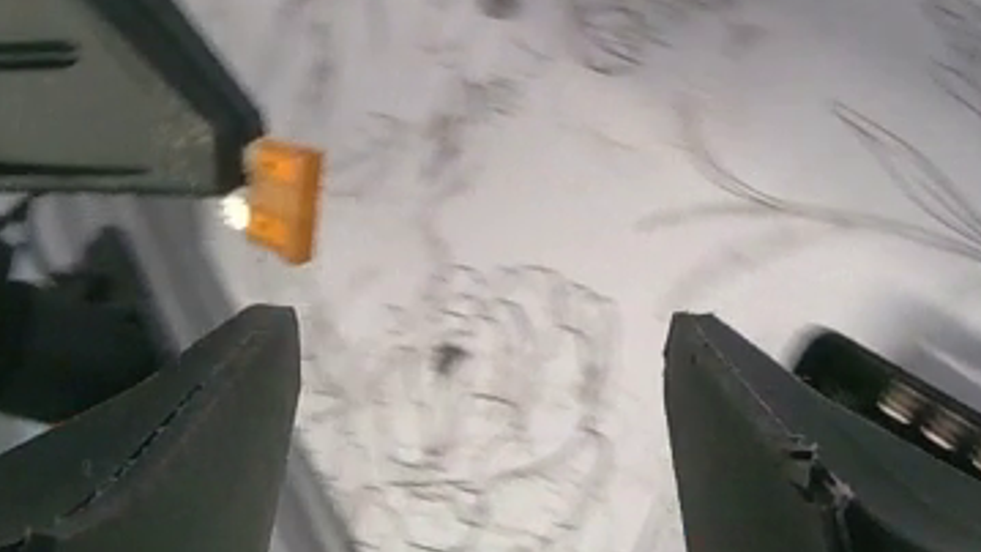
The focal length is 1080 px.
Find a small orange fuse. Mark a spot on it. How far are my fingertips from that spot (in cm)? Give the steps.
Where the fingertips would meet: pixel (454, 333), depth ≈ 14.9 cm
Small orange fuse: pixel (282, 170), depth ≈ 18.2 cm
Forward = object depth - fingertip depth = 18.2 - 14.9 = 3.3 cm
Right of the fingertips ≈ -3.0 cm
Down from the fingertips ≈ -2.3 cm
Straight-line distance = √(forward² + right² + down²) = √(3.3² + (-3.0)² + (-2.3)²) = 5.0 cm
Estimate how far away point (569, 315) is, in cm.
36.2
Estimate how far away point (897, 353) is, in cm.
28.2
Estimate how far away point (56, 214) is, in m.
0.65
